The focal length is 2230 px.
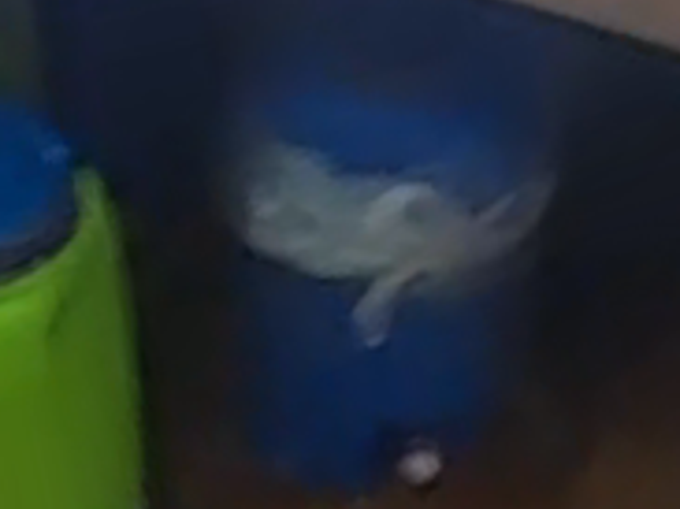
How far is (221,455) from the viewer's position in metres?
1.666

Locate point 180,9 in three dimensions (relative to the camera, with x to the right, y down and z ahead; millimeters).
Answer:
(-100, -153, 1410)

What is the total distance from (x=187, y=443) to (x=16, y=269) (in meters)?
0.455

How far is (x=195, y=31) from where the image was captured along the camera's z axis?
1426 millimetres

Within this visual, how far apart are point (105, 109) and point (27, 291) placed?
292 mm

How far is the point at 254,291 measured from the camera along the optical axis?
5.186 ft

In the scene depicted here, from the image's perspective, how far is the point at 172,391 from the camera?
1.631 m

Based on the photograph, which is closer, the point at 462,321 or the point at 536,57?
the point at 536,57

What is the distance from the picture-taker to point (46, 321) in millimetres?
1202

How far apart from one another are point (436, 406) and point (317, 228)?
1.012ft

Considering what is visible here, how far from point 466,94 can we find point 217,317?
0.281m

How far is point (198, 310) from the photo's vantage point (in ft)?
5.205

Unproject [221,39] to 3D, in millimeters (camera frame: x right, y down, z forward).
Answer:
(-76, -137, 1433)

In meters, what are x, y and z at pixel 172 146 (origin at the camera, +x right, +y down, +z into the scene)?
(-0.111, -0.071, 1.492)

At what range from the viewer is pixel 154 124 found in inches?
58.13

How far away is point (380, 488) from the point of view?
170.0cm

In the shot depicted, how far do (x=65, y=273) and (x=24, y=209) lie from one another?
4.7 cm

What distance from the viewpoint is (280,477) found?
5.542 feet

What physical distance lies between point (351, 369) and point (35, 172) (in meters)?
0.439
